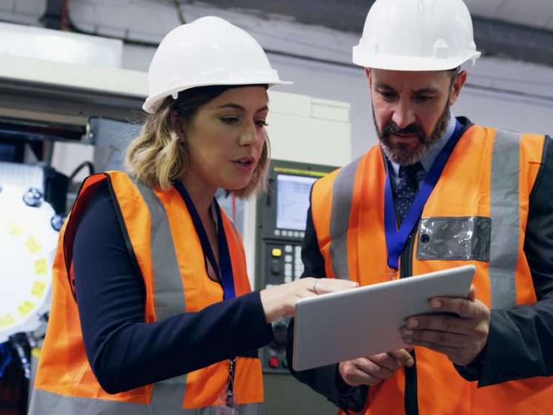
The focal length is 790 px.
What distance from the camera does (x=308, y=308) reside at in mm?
1023

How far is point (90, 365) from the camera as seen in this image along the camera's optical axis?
1229 mm

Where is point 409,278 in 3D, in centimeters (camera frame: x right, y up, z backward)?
(17, -9, -98)

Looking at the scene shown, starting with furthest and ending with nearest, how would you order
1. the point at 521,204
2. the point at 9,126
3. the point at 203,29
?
the point at 9,126, the point at 203,29, the point at 521,204

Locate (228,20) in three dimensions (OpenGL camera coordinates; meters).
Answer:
(-0.24, 0.93, -3.91)

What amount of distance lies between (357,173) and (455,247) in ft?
0.94

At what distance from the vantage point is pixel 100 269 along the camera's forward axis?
4.10 feet

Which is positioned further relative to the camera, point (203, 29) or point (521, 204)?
point (203, 29)

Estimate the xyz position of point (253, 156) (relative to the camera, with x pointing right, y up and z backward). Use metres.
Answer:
(-0.04, 0.10, -1.46)

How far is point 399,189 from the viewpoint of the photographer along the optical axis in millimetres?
1415

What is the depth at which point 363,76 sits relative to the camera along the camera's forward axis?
4.13 meters

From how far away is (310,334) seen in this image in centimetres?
110

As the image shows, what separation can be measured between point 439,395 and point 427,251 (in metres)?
0.23

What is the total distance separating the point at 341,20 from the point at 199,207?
2654 millimetres

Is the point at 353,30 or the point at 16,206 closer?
the point at 16,206

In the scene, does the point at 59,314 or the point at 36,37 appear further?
the point at 36,37

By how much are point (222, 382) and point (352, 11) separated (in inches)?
111

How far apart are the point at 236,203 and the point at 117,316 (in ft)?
3.57

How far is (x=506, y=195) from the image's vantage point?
1300mm

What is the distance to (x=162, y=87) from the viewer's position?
1458 mm

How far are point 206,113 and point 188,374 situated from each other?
0.46m

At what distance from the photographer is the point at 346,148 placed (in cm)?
237

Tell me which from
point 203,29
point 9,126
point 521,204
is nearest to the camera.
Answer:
point 521,204
